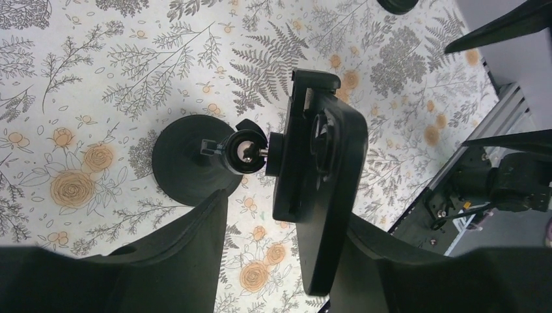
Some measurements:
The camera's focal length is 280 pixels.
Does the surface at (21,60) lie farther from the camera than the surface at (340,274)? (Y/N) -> Y
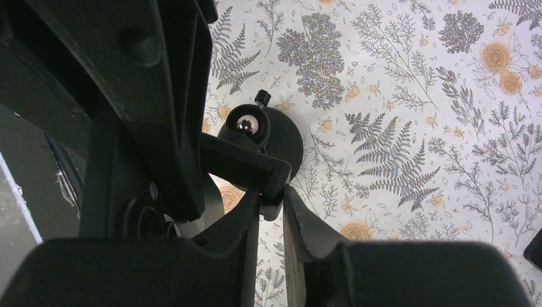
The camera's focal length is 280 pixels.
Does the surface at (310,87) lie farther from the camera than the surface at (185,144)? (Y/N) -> Y
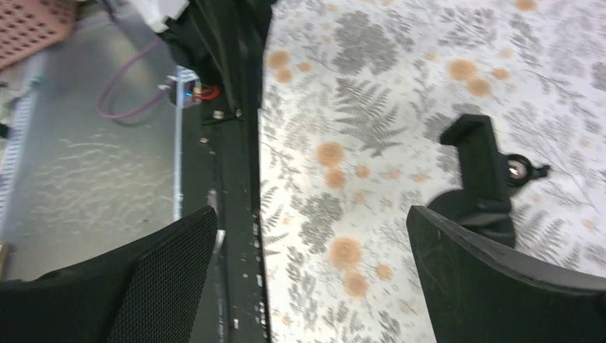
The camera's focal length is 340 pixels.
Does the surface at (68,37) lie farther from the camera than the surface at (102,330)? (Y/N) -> Y
